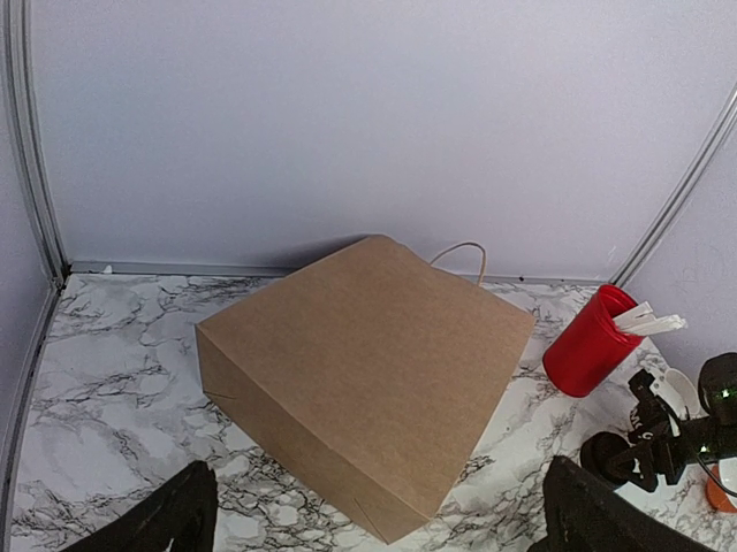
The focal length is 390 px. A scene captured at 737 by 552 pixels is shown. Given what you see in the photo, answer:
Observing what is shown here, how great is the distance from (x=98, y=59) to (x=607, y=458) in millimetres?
807

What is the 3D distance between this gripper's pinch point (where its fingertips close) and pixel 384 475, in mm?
201

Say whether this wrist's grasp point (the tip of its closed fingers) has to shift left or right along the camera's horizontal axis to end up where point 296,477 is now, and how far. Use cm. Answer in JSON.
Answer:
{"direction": "left", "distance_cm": 8.2}

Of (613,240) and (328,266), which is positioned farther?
(613,240)

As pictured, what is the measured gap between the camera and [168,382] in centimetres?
39.4

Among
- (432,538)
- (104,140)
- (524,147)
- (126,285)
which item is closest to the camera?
(432,538)

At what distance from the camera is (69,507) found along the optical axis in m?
0.254

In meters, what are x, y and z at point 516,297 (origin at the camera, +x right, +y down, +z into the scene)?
(0.264, 0.026, 0.697)

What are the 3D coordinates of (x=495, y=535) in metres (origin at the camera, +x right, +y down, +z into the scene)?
(0.134, 0.282, 0.359)

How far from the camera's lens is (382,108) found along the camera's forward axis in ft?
1.489

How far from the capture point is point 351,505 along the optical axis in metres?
0.317

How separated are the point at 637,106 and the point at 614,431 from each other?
549mm

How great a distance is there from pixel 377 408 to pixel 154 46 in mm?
442

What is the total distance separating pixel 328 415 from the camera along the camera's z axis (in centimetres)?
30.3

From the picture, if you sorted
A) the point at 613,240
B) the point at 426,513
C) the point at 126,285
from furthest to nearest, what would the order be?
1. the point at 613,240
2. the point at 126,285
3. the point at 426,513

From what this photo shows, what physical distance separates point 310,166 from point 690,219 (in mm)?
846

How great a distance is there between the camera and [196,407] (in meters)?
0.384

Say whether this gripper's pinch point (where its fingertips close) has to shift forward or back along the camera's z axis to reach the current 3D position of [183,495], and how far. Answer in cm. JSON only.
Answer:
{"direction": "back", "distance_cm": 1.8}

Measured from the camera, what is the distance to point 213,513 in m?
0.090

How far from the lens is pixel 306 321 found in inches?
14.88

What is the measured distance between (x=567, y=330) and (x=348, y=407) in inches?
15.58

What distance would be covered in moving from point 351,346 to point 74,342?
1.165ft

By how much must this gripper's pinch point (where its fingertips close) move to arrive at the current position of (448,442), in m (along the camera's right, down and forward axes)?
(0.060, 0.080, 0.212)

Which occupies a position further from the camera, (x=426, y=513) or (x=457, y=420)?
(x=457, y=420)

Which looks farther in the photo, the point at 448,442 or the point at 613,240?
the point at 613,240

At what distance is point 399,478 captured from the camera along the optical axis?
271mm

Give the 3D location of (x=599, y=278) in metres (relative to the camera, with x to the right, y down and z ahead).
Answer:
(0.563, -0.012, 0.868)
